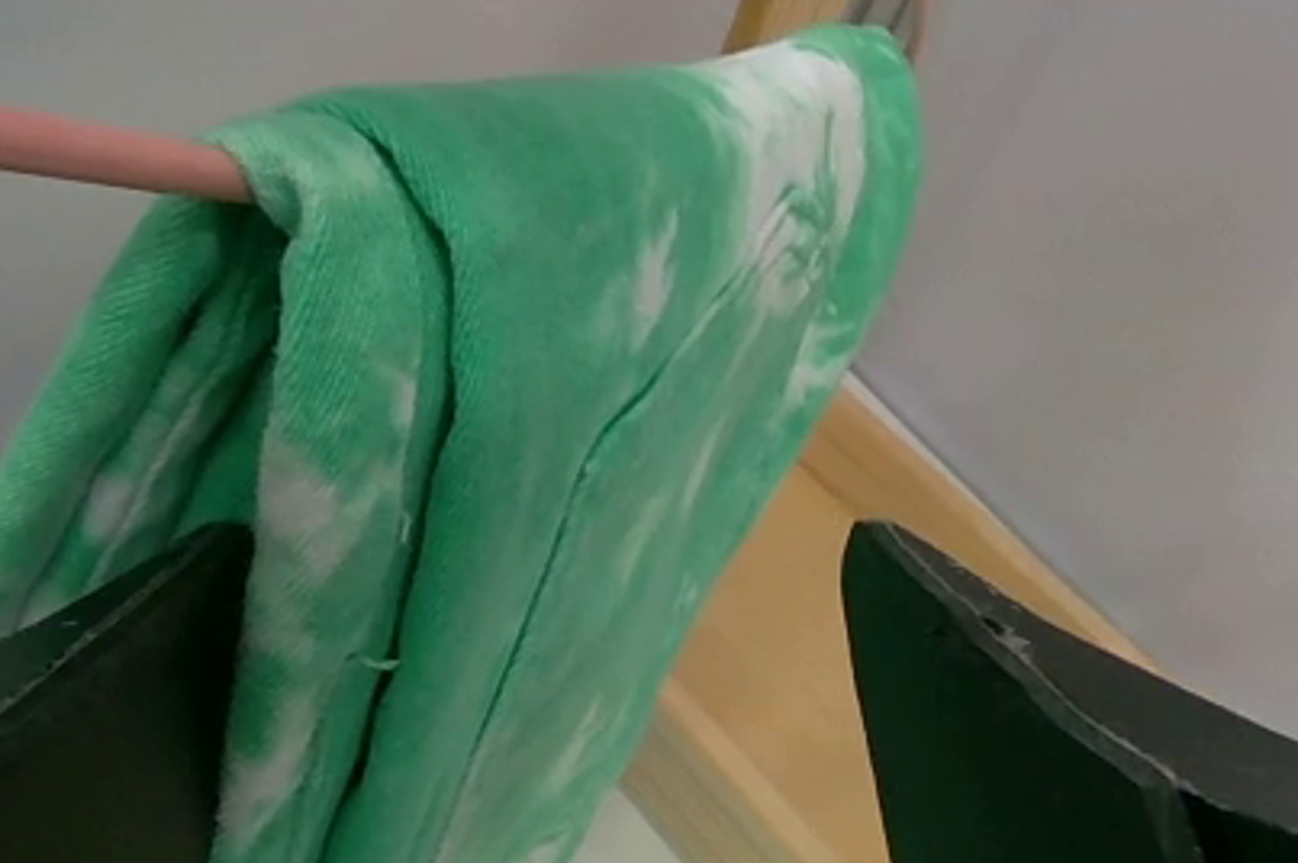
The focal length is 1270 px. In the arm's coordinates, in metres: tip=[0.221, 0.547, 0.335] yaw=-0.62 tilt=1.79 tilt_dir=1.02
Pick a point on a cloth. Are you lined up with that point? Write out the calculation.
Cloth: pixel (510, 352)
Going straight down, the gripper lands at: (548, 552)
Error right in the picture ≈ -0.011 m
Error up in the picture ≈ 0.007 m
Picture right, in the arm's axes = (cos(yaw), sin(yaw)) = (cos(-0.62), sin(-0.62)) = (0.814, -0.581)
Picture up, in the arm's axes = (-sin(yaw), cos(yaw)) = (0.581, 0.814)
Move = error right × picture right + error up × picture up = -0.011 × (0.814, -0.581) + 0.007 × (0.581, 0.814) = (-0.005, 0.012) m
New position = tip + move = (0.221, 0.547) + (-0.005, 0.012) = (0.216, 0.559) m
Distance to move = √((-0.005)² + 0.012²) = 0.013 m
Lined up (within 0.02 m)? 0.013 < 0.02, so yes
